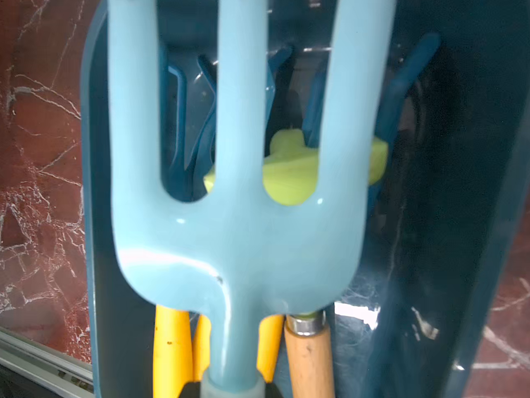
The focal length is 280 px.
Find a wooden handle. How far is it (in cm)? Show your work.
Position in the image: (308, 350)
Opposite edges: (292, 391), (333, 388)
Size in pixels = sqrt((333 - 292)^2 + (391 - 388)^2) = 41 px
True size ≈ 2.2 cm
Depth = focal length * true size / size in pixels = 280 * 2.2 / 41 = 15.0 cm
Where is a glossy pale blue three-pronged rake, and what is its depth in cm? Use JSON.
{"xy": [231, 273], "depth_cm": 6.8}
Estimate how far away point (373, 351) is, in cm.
15.7
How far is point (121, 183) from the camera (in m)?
0.07
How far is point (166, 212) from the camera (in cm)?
6.9
